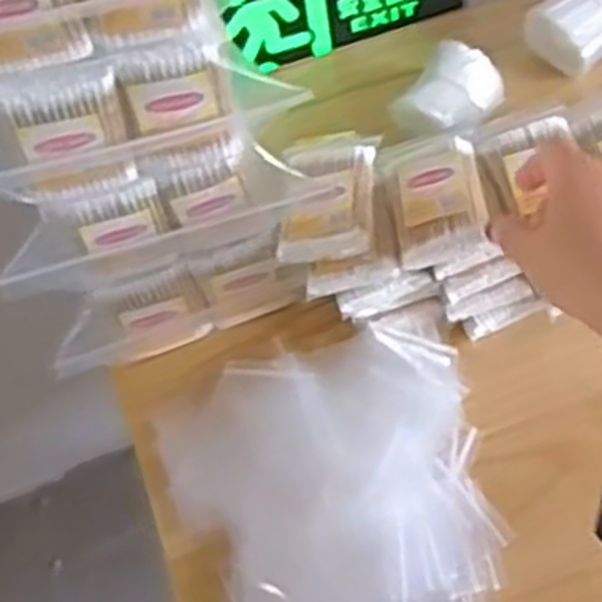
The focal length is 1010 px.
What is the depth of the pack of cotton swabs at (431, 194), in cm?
61.4
